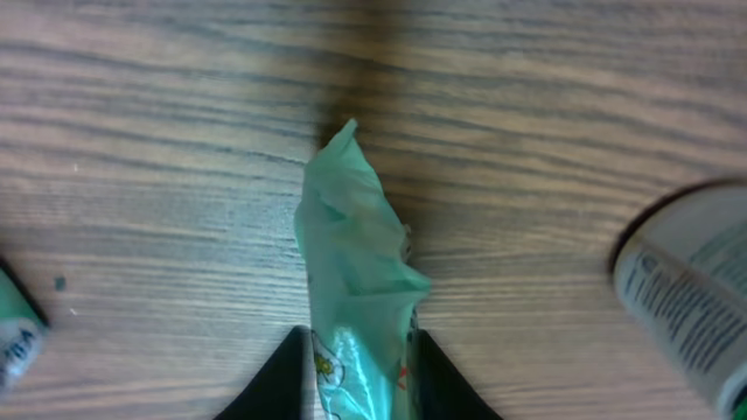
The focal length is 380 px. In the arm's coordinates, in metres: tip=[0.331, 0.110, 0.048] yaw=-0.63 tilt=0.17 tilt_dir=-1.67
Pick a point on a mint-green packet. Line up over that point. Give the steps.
Mint-green packet: at (367, 291)
Going straight down, the gripper lands at: (358, 221)
Gap right in the picture ~ -0.001 m
Gap up in the picture ~ 0.025 m, after correcting for the viewing angle (in raw pixels, the point is below the landing spot)
Picture right, in the arm's axes = (cos(yaw), sin(yaw)) = (cos(-0.63), sin(-0.63)) = (0.808, -0.589)
Picture up, in the arm's axes = (-sin(yaw), cos(yaw)) = (0.589, 0.808)
Move = gap right * picture right + gap up * picture up = -0.001 * (0.808, -0.589) + 0.025 * (0.589, 0.808) = (0.014, 0.021) m
Target = tip + move = (0.331, 0.110) + (0.014, 0.021) = (0.345, 0.131) m
Length of the move = sqrt(0.014**2 + 0.021**2) = 0.025 m
Lined up already (within 0.02 m)? 0.025 >= 0.02, so no
